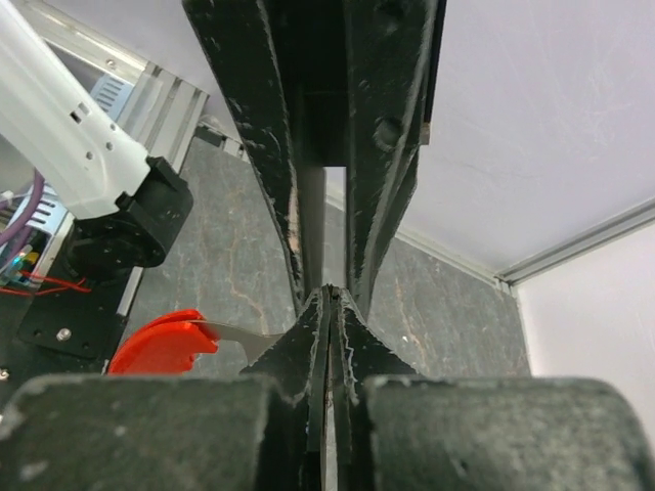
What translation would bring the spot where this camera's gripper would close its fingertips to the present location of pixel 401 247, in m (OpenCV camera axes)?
(0.127, -0.015, 0.612)

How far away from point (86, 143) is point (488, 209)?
67.8cm

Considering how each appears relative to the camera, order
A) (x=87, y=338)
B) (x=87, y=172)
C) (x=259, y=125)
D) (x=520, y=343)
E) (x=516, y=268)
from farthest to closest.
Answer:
(x=516, y=268)
(x=520, y=343)
(x=87, y=338)
(x=87, y=172)
(x=259, y=125)

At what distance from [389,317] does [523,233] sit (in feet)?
1.225

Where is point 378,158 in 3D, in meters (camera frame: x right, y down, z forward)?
(0.015, -0.027, 0.134)

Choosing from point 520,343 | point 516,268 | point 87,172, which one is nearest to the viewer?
point 87,172

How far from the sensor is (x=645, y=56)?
21.73 inches

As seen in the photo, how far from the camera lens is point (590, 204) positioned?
0.777 metres

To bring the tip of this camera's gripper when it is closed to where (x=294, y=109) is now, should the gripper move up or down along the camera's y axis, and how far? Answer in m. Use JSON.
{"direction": "up", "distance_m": 0.060}

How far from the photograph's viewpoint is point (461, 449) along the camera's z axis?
0.098 ft

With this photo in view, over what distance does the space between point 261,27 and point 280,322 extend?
465 millimetres

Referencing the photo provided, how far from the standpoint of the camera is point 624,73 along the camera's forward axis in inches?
22.49

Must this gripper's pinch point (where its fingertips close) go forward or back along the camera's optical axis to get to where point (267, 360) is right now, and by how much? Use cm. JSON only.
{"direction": "back", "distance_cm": 6.2}

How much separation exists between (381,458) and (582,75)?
68.8 cm

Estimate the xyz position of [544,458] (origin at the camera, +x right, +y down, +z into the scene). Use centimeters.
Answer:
(1.5, 1.4, 2.9)

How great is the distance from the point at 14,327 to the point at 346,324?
0.394 m

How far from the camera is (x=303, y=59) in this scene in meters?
0.139

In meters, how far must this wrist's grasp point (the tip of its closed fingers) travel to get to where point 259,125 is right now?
0.060

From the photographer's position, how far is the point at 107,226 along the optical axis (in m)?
0.353

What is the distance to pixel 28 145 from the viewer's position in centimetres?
30.4

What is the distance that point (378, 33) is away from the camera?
11.1 centimetres

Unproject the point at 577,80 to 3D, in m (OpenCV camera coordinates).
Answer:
(0.338, -0.223, 0.586)

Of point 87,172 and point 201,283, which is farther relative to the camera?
point 201,283

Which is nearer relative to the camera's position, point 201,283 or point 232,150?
point 201,283

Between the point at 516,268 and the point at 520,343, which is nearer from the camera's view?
the point at 520,343

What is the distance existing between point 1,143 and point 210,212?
0.224m

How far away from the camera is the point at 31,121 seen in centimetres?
29.3
